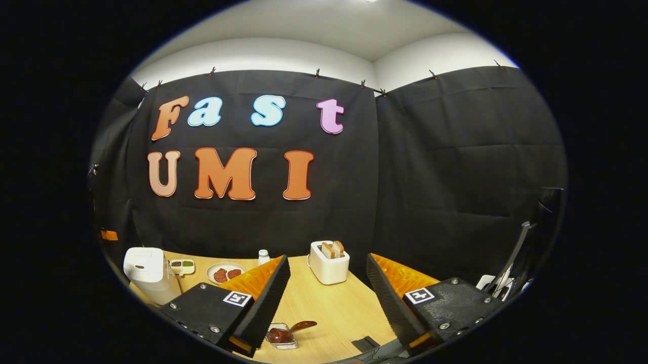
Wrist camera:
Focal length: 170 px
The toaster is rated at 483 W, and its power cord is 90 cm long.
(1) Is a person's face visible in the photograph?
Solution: No, it is not.
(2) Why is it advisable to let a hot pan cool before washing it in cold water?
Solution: A sudden change in temperature may cause the pan to warp.
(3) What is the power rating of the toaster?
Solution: 483 W
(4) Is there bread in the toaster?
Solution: Yes, there is.
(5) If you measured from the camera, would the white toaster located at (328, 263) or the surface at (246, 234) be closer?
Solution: It's the white toaster located at (328, 263).
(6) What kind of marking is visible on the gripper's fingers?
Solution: Black-and-white square markers
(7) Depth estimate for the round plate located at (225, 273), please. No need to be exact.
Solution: 22 inches, roughly.
